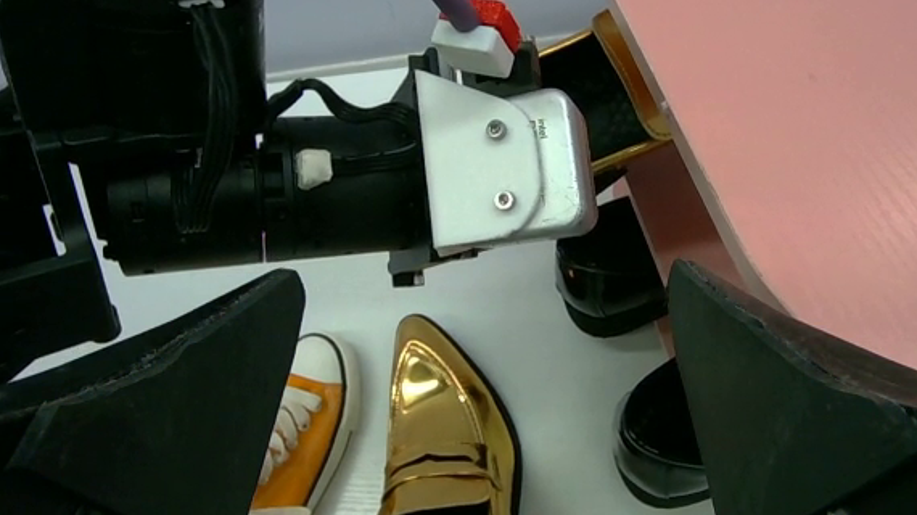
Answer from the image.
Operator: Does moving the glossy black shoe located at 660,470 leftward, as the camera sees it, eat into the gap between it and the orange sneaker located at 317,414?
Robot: yes
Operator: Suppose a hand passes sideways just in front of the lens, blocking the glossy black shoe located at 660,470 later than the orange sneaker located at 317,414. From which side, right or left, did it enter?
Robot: left
